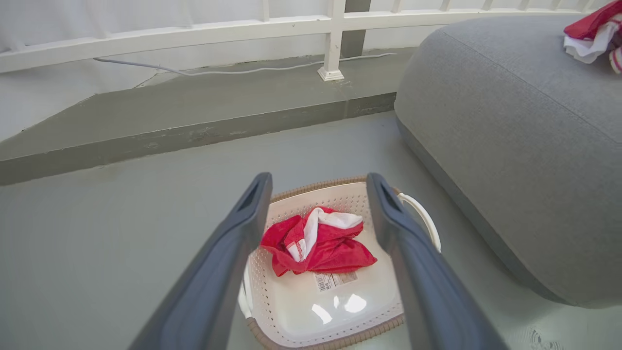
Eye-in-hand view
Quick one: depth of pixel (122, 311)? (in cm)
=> 40.2
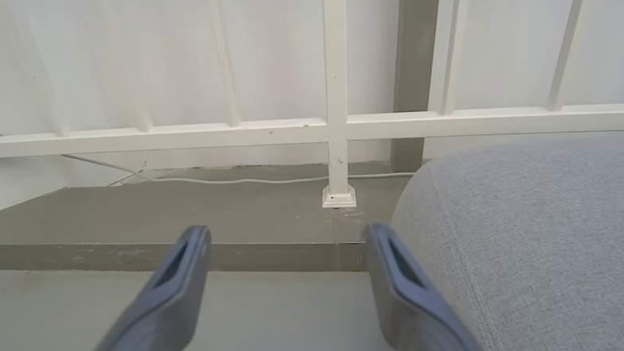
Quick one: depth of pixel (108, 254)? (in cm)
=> 77.8
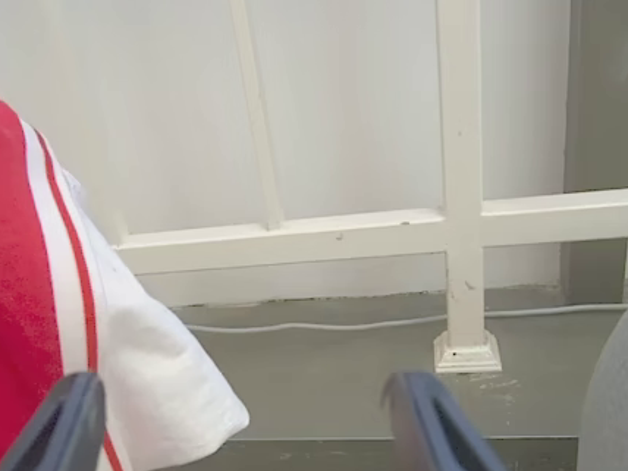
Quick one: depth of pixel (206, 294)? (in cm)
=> 113.2
